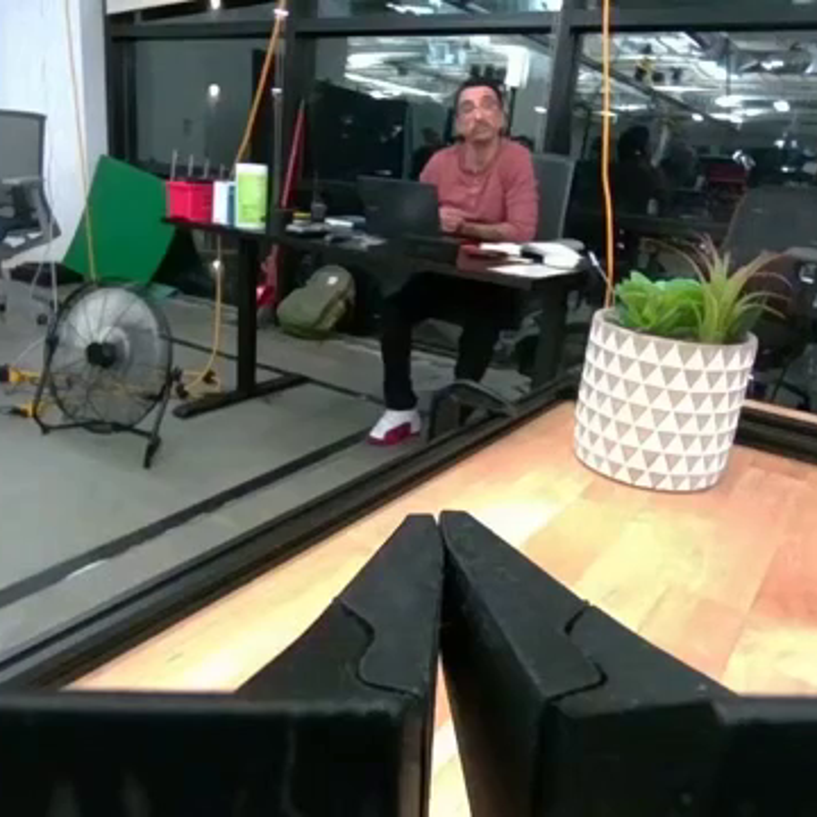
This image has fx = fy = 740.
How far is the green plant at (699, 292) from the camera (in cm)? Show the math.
Physical size ≈ 11.3 cm
Endpoints: (623, 282), (767, 301)
Size in the image = √((767 − 623)² + (301 − 282)²) = 145 px
Depth = focal length × physical size / size in the image = 740 × 11.3 / 145 = 57.7 cm
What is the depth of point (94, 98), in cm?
401.1
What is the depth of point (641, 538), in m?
0.523
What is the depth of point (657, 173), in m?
3.222
